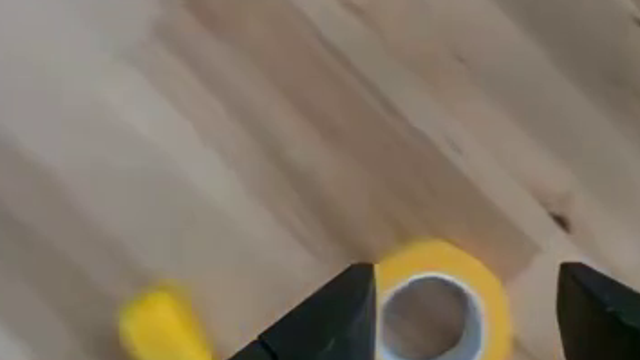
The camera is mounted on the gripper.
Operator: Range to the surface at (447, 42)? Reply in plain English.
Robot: Looking through the camera, the surface at (447, 42) is about 9 in away.
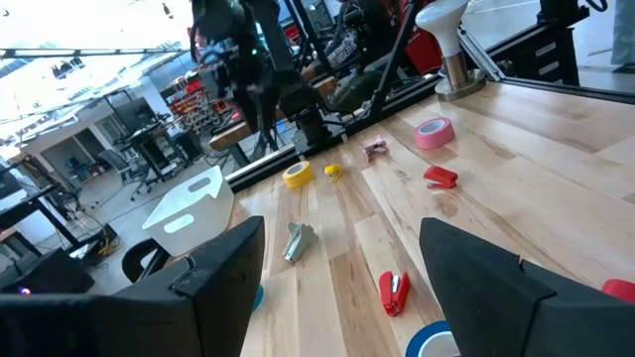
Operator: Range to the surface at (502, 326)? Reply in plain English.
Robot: Looking through the camera, the surface at (502, 326) is about 3 in away.
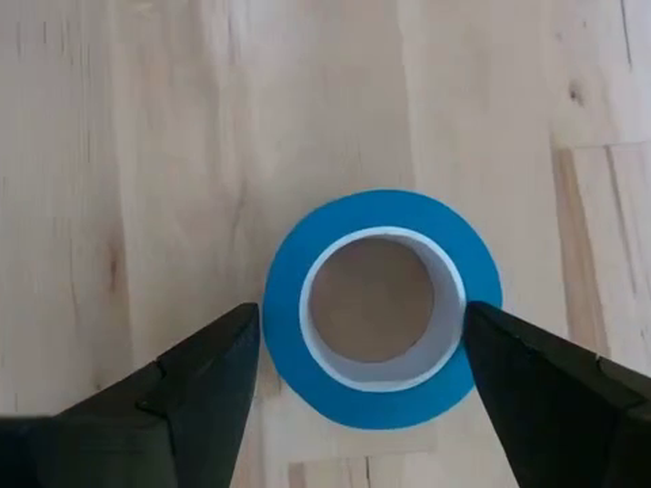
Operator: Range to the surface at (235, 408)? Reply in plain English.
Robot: Looking through the camera, the surface at (235, 408) is about 3 in away.
